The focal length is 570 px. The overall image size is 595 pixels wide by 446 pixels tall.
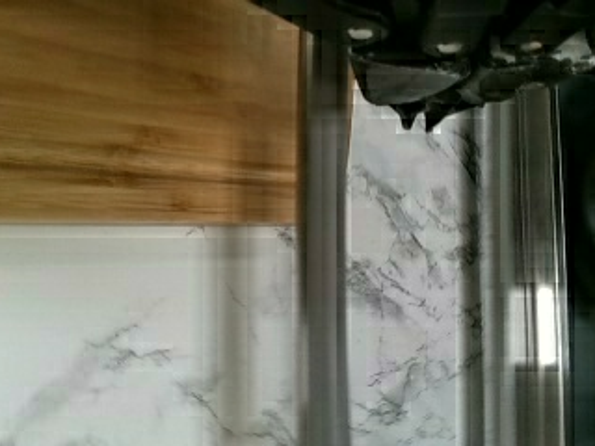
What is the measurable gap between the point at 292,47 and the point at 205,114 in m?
0.054

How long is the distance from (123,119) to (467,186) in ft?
0.732

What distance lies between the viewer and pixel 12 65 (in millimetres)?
172

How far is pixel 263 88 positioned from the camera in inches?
9.01

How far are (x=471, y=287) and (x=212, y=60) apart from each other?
0.210m

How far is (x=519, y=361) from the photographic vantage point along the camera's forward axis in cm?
31.9

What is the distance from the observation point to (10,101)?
171mm

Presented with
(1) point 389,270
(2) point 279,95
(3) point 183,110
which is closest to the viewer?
(3) point 183,110

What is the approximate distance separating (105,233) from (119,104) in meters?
0.046

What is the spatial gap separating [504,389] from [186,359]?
0.194m

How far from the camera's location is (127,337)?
211mm

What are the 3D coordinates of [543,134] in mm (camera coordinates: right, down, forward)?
(139, -50, 318)

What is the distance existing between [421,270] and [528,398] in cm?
9.1

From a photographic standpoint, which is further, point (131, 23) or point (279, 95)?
point (279, 95)

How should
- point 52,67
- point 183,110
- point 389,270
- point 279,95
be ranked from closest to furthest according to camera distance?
point 52,67, point 183,110, point 279,95, point 389,270

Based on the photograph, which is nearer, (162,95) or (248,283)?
(162,95)

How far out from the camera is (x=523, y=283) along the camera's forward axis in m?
0.321

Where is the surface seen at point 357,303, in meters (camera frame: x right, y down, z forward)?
(0.030, 0.040, 0.284)

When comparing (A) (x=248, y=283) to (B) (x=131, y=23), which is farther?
(A) (x=248, y=283)

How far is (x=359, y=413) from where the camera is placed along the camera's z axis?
280mm

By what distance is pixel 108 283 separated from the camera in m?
0.208

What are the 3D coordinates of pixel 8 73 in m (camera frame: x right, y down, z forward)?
(-0.084, -0.044, 0.171)

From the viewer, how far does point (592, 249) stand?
311 millimetres
